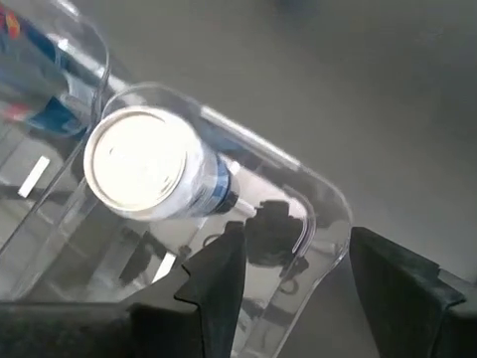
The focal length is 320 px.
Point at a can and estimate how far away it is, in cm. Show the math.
Pixel: (156, 175)
Edges: (115, 212), (193, 128)
Size in pixels = √((193 - 115)² + (212 - 128)²) = 115 px
Actual size ≈ 6.1 cm
Depth = focal length · actual size / size in pixels = 320 · 6.1 / 115 = 17.0 cm
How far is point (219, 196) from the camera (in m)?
0.250
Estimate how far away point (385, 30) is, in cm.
31.2
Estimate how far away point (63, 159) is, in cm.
30.4
